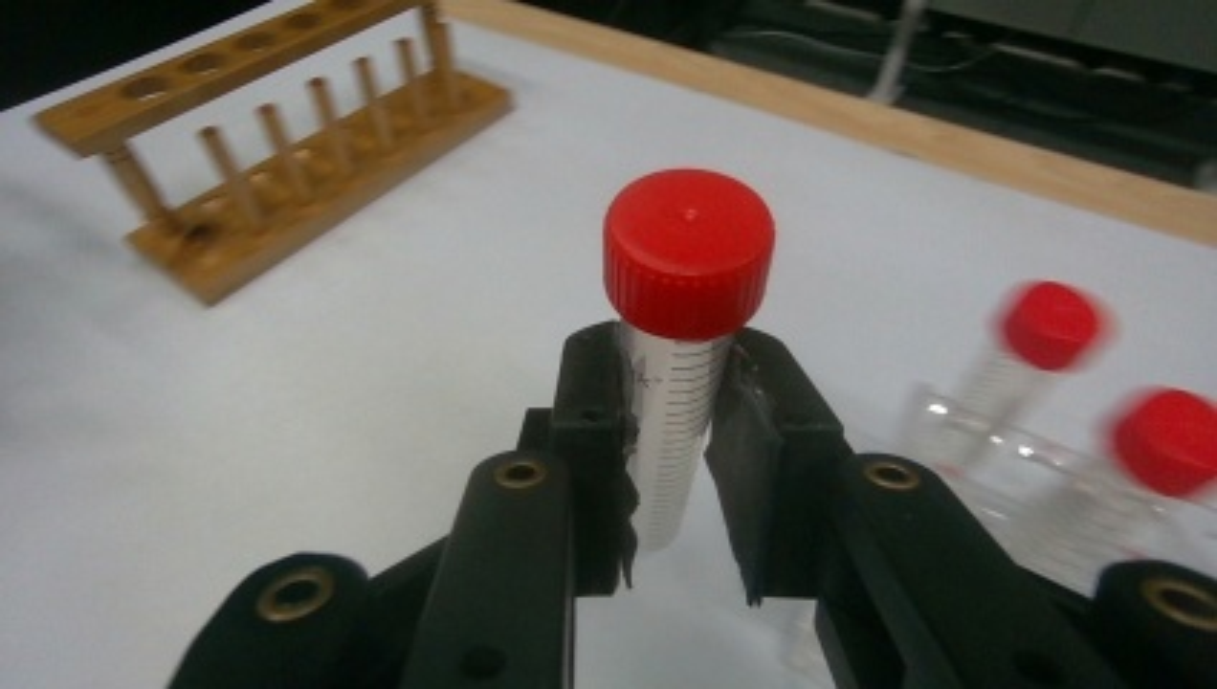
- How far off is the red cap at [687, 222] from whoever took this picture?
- 2.6 inches.
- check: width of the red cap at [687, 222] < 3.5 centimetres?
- Yes.
